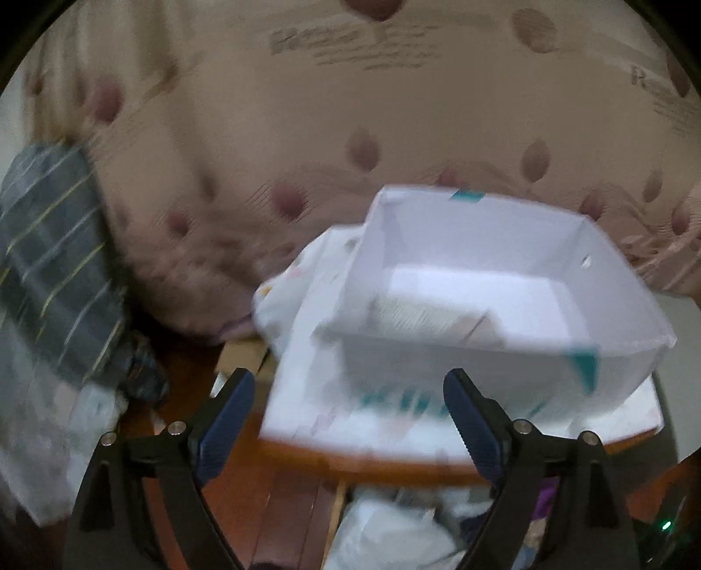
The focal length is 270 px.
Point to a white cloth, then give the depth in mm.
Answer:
[307, 395], 234 mm

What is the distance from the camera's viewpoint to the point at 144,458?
2.00 inches

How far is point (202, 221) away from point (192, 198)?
0.182 feet

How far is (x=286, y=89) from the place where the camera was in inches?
12.33

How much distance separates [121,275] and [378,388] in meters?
0.946

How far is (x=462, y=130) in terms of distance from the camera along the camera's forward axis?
1.079ft

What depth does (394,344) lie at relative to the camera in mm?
151

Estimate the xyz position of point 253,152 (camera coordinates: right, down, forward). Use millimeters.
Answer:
(-162, -243, 386)

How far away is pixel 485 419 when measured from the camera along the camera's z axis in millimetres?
72

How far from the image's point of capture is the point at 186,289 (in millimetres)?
605

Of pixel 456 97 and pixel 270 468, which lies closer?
pixel 456 97

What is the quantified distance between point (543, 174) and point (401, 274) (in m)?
0.316

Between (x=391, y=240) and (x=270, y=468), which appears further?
(x=270, y=468)

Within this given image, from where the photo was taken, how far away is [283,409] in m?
0.224

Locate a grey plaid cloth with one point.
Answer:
[53,246]

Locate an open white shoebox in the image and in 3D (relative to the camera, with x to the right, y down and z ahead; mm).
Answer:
(482, 246), at (177, -68, 322)

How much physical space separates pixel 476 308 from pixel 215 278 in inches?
22.23

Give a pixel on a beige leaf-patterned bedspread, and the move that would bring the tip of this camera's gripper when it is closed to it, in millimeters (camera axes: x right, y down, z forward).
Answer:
[307, 110], offset (-65, -325, 211)

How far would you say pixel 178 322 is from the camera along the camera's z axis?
69.0 centimetres

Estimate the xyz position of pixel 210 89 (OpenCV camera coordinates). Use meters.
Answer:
(-0.228, -0.342, 0.298)

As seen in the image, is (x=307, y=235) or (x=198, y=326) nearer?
(x=307, y=235)
